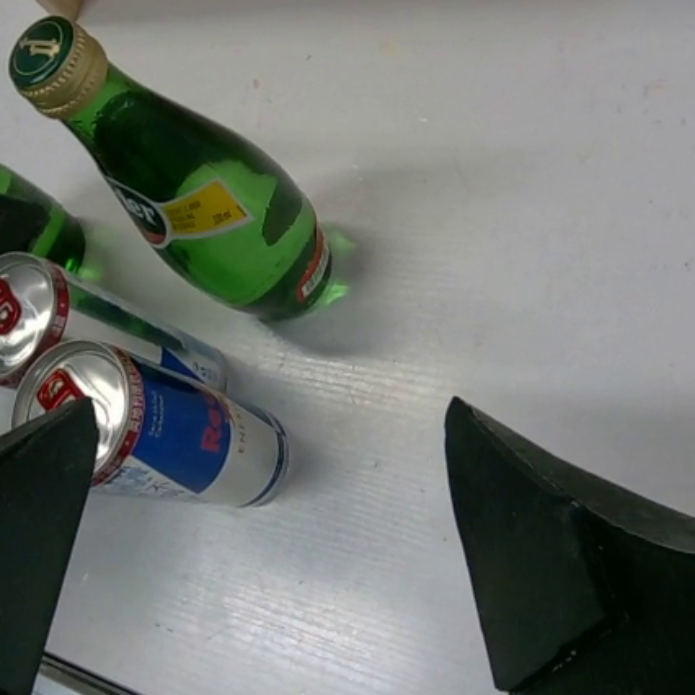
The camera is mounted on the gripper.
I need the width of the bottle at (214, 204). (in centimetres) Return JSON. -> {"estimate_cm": 4.8}
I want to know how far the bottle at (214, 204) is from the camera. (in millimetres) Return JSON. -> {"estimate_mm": 245}
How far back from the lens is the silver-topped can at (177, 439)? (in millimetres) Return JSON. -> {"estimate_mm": 233}
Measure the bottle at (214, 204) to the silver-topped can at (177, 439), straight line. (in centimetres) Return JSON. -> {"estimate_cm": 8.9}
